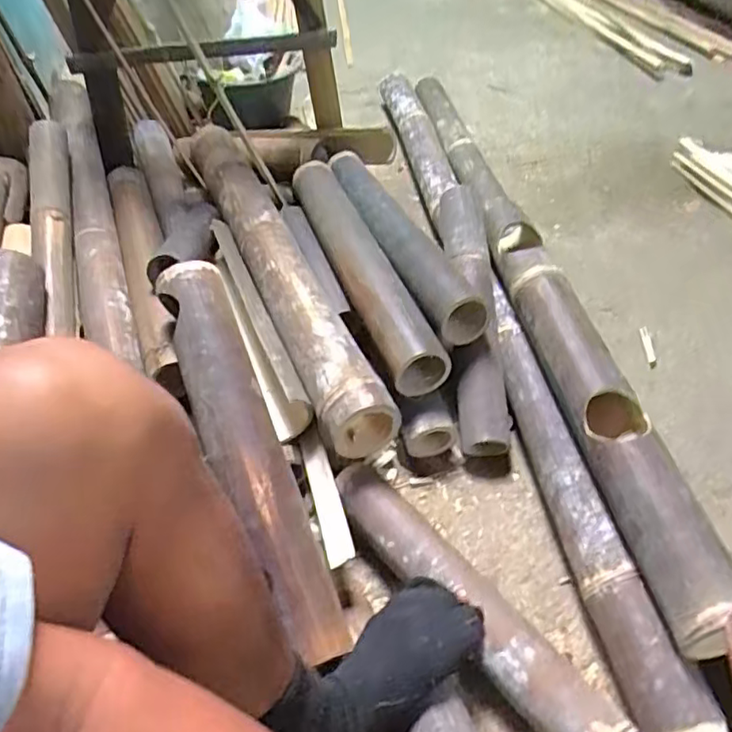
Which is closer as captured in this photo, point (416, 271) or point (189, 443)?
point (189, 443)

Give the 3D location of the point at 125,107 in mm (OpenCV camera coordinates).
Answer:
(-506, -544, 1273)

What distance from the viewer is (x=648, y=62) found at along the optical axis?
1.447 m

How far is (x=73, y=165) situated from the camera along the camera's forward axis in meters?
1.031

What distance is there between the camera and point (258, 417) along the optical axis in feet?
2.144

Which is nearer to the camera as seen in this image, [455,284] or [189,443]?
[189,443]

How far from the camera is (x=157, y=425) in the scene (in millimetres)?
336

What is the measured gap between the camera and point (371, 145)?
1.098m

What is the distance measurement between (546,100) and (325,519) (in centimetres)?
119.7

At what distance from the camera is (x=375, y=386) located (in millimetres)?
688

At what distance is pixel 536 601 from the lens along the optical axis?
0.668 metres

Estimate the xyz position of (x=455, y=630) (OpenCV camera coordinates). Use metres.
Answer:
(0.082, 0.243, 0.557)

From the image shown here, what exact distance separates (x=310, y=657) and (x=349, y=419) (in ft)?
0.808

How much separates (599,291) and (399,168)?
0.509 meters

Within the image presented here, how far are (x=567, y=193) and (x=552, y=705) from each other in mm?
951

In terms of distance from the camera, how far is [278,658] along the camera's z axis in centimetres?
46.7

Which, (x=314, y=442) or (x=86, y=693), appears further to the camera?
(x=314, y=442)

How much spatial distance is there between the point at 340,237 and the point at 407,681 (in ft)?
2.111

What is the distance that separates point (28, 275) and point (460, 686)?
674 mm

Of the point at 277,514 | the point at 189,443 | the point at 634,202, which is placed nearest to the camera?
the point at 189,443

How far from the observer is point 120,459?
0.308 meters

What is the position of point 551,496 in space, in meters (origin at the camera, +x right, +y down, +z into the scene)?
(0.213, 0.150, 0.695)

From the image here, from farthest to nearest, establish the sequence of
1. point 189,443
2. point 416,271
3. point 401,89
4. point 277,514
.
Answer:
1. point 401,89
2. point 416,271
3. point 277,514
4. point 189,443
